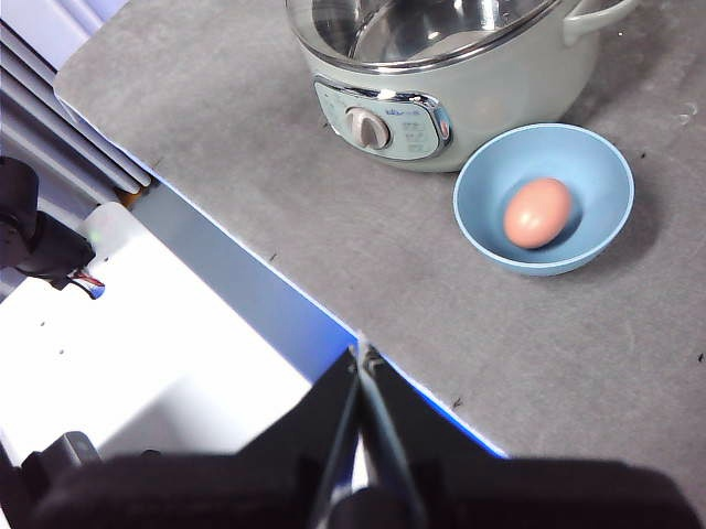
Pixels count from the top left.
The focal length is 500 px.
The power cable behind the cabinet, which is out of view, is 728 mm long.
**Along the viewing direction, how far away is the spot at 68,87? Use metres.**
About 0.700 m

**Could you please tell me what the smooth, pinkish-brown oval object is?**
An egg

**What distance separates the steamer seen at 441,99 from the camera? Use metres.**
About 0.353 m

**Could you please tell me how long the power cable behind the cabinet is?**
The power cable is 728 mm long.

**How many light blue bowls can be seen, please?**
One bowl

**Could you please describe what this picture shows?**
A dark robot gripper is in front of a grey tabletop that holds an electric cooking pot and a light blue bowl with an egg in it.

